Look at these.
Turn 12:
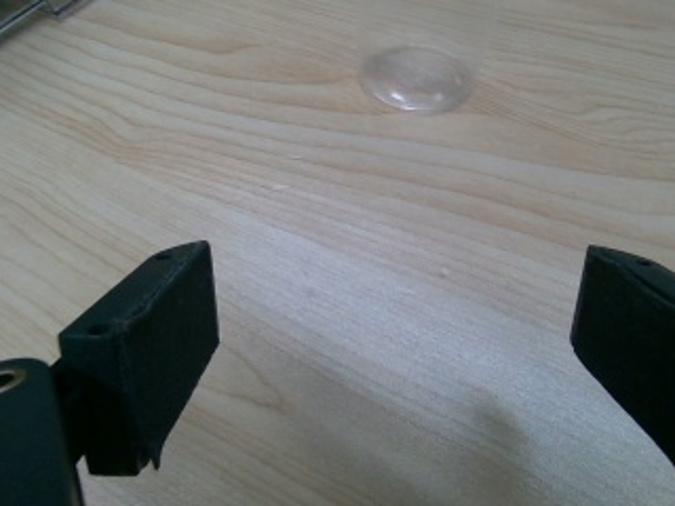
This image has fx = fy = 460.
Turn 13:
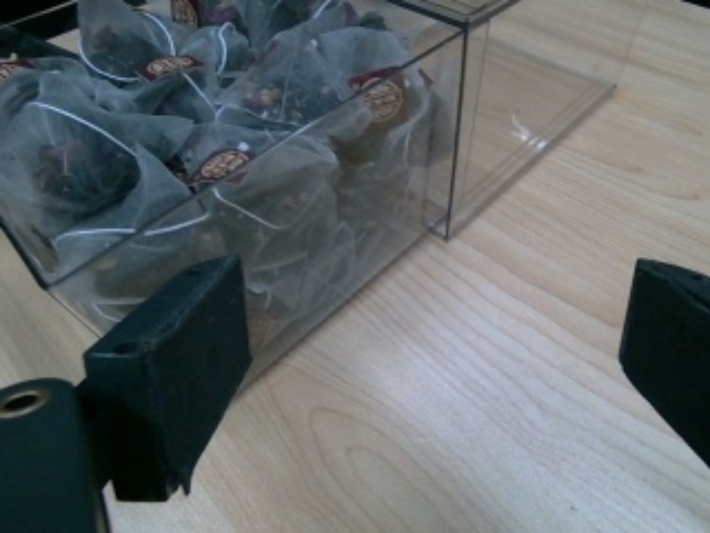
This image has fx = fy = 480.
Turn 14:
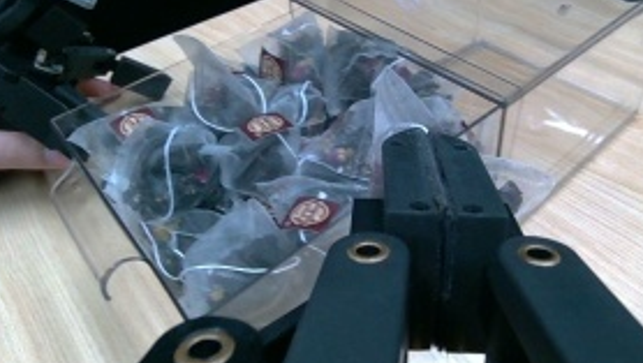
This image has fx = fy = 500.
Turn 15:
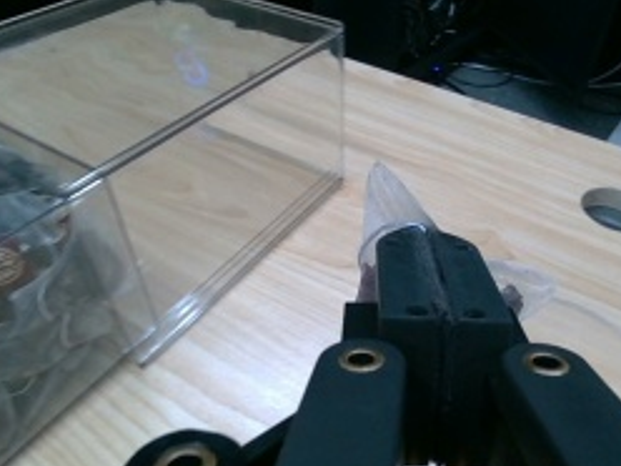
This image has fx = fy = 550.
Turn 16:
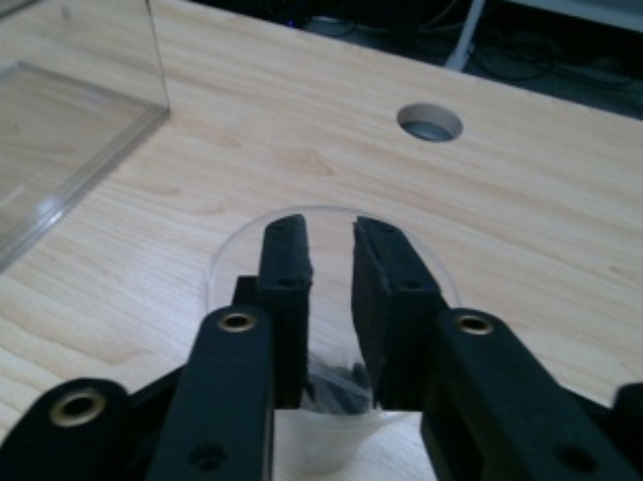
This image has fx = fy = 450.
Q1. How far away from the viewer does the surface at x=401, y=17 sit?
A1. ~1549 millimeters

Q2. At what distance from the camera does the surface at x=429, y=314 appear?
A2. ~78 millimeters

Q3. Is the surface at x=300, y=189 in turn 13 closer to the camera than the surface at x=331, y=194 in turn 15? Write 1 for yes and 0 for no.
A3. 1

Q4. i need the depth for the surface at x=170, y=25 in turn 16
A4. ~408 millimeters

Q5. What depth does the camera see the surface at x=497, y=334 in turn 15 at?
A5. ~77 millimeters

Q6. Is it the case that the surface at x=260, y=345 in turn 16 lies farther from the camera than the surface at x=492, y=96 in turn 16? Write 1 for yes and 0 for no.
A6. 0

